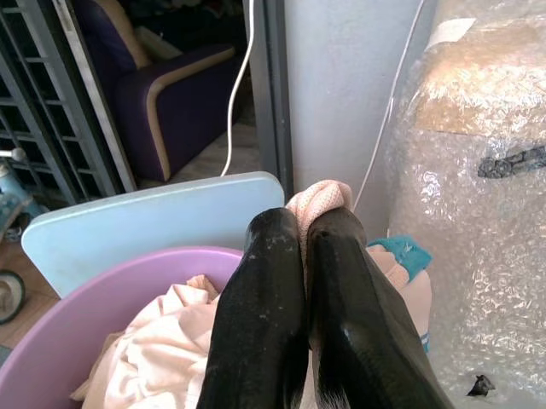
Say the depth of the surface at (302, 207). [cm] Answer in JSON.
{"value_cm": 9.0}

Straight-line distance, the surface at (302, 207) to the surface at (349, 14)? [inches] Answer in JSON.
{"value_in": 31.4}

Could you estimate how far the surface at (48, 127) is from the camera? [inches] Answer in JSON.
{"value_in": 47.4}

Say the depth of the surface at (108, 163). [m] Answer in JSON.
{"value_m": 1.310}

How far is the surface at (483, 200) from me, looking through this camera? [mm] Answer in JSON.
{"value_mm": 301}

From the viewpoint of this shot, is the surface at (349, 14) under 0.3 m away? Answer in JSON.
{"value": false}

